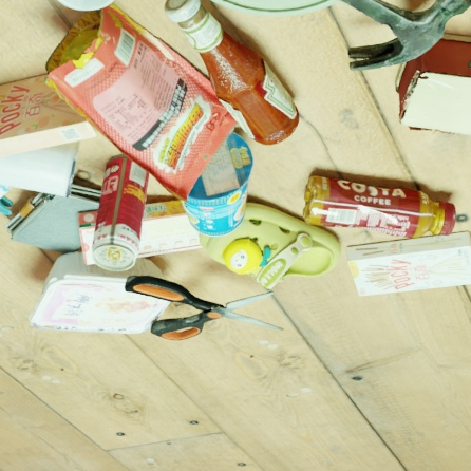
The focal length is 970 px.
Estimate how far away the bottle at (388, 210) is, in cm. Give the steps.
Edges: (304, 198), (455, 221)
Physical size: about 18.0 cm
Apparent size = sqrt((455 - 304)^2 + (221 - 198)^2) = 153 px
Distance = focal length * physical size / apparent size = 970 * 18.0 / 153 = 114.1 cm
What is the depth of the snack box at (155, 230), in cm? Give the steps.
Edges: (80, 249), (197, 232)
Physical size: about 14.7 cm
Apparent size = sqrt((197 - 80)^2 + (249 - 232)^2) = 118 px
Distance = focal length * physical size / apparent size = 970 * 14.7 / 118 = 120.8 cm
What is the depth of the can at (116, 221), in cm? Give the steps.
Edges: (128, 157), (112, 271)
Physical size: about 13.3 cm
Apparent size = sqrt((128 - 112)^2 + (271 - 157)^2) = 115 px
Distance = focal length * physical size / apparent size = 970 * 13.3 / 115 = 112.2 cm
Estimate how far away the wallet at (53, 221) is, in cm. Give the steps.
Edges: (11, 239), (99, 189)
Physical size: about 12.6 cm
Apparent size = sqrt((99 - 11)^2 + (239 - 189)^2) = 101 px
Distance = focal length * physical size / apparent size = 970 * 12.6 / 101 = 121.0 cm
